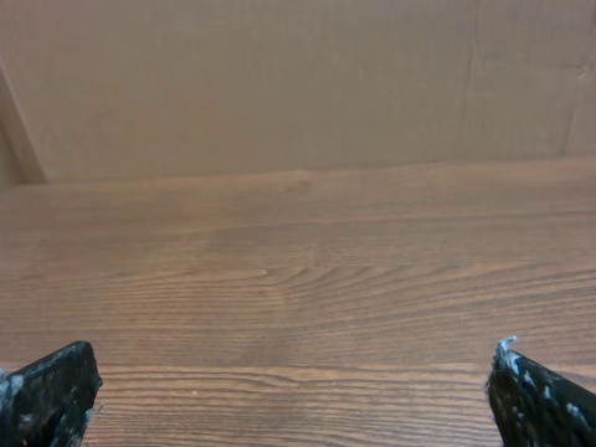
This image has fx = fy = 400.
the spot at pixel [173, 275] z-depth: 41.9 centimeters
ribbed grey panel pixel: no ribbed grey panel in this image
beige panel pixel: [272, 86]
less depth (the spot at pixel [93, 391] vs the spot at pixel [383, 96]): the spot at pixel [93, 391]
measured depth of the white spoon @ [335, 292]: no white spoon visible
